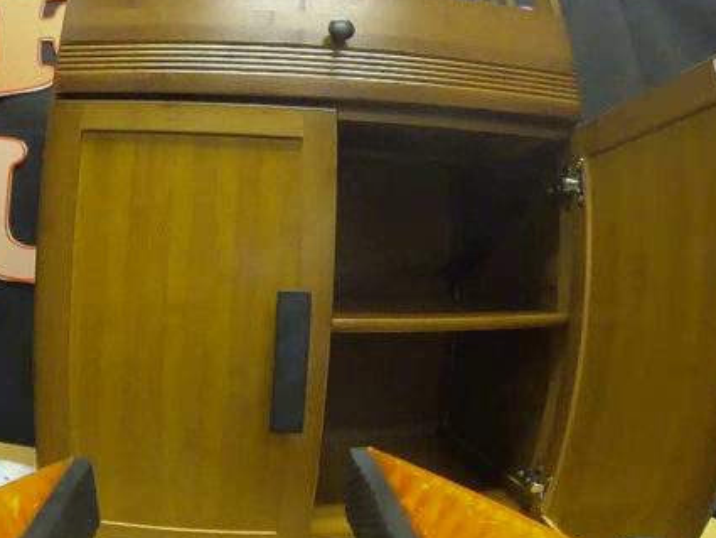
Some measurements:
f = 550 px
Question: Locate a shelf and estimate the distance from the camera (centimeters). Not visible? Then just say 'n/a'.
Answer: <450, 321>, 53.9 cm

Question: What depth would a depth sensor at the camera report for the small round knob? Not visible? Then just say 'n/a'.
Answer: About 47.6 cm.

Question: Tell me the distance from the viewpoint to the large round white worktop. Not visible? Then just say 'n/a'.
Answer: n/a

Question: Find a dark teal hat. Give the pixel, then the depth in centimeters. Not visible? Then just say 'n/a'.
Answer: n/a

